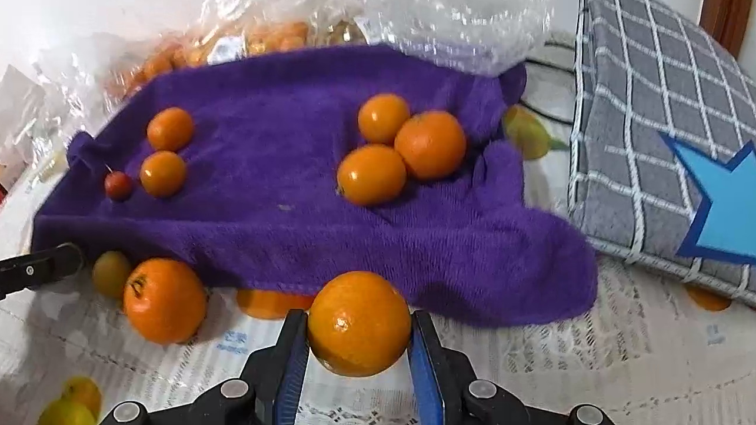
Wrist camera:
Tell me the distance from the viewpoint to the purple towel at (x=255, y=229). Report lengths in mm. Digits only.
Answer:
156
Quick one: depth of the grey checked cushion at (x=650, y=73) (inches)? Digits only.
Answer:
7.9
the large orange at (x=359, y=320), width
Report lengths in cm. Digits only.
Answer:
3.2
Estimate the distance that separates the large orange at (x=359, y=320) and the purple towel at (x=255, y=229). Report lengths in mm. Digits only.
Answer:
73
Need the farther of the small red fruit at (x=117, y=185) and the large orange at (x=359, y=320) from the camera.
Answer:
small red fruit
